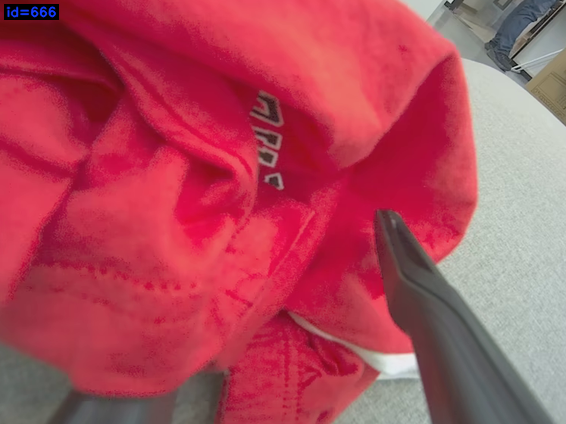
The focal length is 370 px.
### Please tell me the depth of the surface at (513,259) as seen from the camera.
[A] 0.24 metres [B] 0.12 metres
A

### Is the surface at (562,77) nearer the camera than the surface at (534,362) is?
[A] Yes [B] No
B

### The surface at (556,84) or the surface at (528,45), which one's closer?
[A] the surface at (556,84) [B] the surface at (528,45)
A

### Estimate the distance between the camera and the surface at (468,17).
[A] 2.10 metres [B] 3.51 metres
B

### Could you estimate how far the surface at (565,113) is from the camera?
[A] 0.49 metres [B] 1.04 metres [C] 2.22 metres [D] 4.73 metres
C

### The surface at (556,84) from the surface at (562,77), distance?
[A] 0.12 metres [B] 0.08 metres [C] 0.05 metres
C

